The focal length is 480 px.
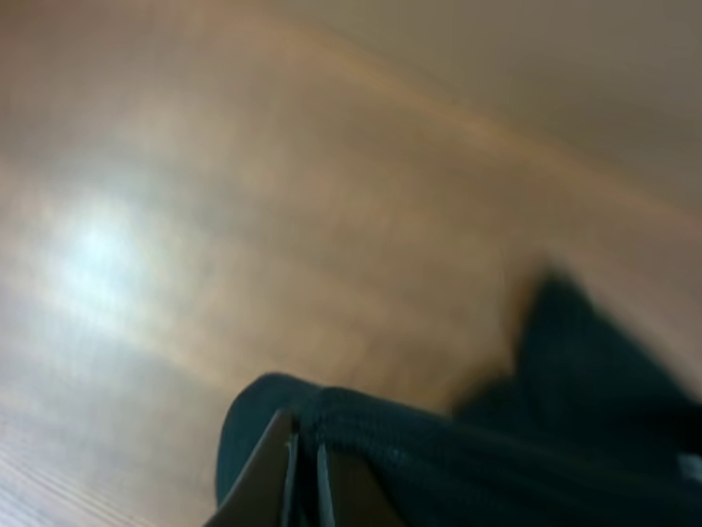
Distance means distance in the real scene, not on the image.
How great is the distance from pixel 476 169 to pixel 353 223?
0.150m

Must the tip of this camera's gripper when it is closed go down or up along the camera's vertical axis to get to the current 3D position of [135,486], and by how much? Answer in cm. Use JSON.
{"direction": "down", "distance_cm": 15.4}

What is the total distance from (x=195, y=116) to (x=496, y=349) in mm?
382

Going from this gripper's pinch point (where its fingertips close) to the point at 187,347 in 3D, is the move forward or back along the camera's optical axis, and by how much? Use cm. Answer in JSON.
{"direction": "forward", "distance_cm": 32.4}

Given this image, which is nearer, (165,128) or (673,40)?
(673,40)

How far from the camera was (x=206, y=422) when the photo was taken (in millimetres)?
406

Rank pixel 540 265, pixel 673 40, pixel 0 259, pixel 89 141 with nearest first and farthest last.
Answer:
pixel 673 40, pixel 0 259, pixel 89 141, pixel 540 265

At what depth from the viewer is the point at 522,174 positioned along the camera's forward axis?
0.528 metres

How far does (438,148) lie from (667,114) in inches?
8.06

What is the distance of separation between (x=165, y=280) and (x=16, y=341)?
0.453 ft

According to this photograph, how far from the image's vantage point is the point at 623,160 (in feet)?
1.728

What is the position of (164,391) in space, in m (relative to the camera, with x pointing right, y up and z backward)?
(-0.165, -0.113, -0.406)

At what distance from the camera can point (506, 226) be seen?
509mm

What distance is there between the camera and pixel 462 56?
477 mm

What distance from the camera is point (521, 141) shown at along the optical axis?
0.539 m

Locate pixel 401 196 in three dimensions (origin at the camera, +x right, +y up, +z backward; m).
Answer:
(0.051, 0.068, -0.496)

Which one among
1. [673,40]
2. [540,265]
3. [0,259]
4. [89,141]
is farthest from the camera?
[540,265]

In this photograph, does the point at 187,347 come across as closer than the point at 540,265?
Yes

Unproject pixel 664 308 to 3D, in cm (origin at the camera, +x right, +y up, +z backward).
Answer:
(32.5, -4.7, -51.7)

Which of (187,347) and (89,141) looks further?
(89,141)

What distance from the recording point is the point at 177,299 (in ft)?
1.404

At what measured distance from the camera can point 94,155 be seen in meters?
0.448

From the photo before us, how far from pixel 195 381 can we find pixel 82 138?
0.873 feet

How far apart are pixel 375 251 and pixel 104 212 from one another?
10.41 inches

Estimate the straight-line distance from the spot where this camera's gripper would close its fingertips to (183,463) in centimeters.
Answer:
35.6

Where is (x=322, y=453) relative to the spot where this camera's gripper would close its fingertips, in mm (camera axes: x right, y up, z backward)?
(4, 5, 22)

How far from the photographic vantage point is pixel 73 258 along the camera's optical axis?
0.420m
